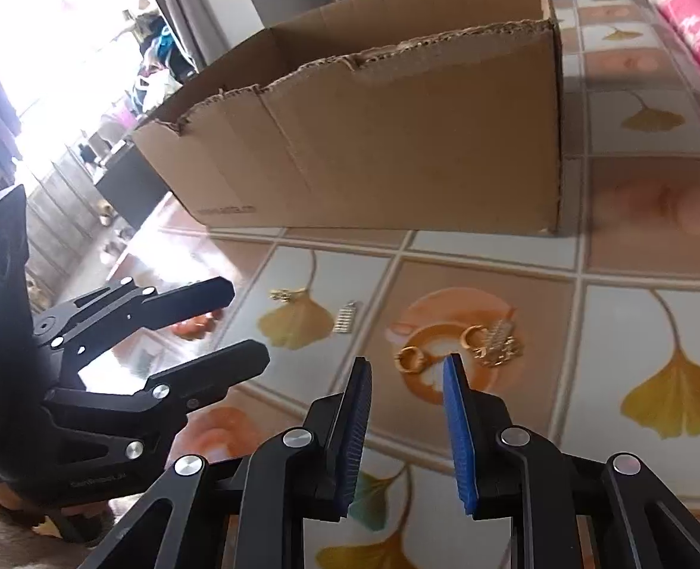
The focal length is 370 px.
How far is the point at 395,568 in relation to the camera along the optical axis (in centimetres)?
10.5

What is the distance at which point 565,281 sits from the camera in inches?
5.66

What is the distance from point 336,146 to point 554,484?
0.160m

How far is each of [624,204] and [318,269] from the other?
0.174 metres

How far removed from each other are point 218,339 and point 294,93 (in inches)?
5.78

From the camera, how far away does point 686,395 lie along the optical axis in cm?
8.9

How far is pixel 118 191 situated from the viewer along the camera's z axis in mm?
1190

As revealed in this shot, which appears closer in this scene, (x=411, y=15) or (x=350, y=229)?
(x=350, y=229)

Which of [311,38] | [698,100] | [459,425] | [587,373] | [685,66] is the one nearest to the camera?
[459,425]

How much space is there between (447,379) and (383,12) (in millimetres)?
326

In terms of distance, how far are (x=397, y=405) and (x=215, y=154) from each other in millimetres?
177

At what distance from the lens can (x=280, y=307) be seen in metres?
0.208

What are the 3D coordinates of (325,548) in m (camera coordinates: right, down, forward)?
(-0.014, 0.104, 0.119)

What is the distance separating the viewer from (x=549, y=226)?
0.507 ft

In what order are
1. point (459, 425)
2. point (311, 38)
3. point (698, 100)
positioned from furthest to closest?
point (311, 38) → point (698, 100) → point (459, 425)

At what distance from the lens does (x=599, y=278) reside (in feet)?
0.445

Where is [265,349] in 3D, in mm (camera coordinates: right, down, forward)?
(-35, 26, 145)

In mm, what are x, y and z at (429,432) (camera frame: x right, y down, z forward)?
(30, 58, 133)

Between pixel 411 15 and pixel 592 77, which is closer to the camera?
pixel 592 77

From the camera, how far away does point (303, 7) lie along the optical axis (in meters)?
1.402

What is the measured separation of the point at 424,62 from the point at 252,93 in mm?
85

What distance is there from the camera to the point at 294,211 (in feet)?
0.751

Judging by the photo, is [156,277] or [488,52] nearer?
[488,52]
